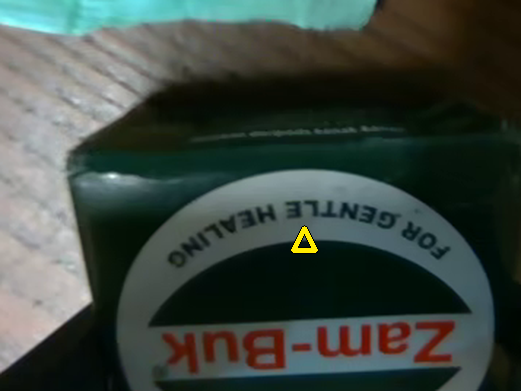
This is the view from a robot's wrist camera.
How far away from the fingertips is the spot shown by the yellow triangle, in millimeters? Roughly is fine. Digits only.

38

